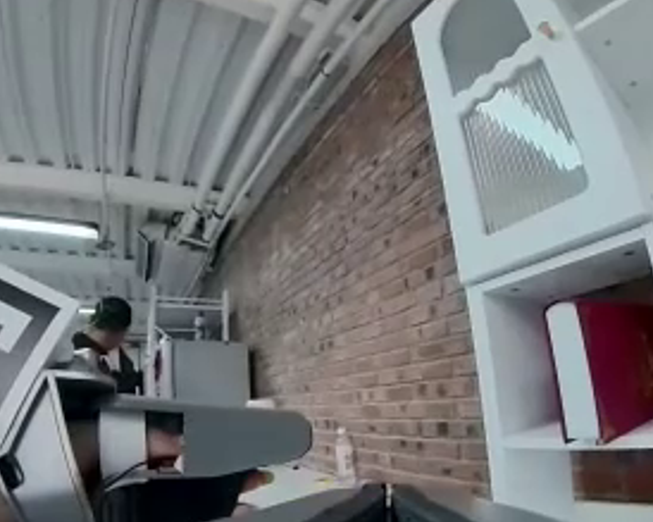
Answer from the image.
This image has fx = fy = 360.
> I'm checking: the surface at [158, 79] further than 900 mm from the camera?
yes
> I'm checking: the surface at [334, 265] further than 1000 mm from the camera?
yes
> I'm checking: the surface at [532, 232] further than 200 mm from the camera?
yes
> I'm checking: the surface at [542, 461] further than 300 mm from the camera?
yes
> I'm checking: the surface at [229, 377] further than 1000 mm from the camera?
yes
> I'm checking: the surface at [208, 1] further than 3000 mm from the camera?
no
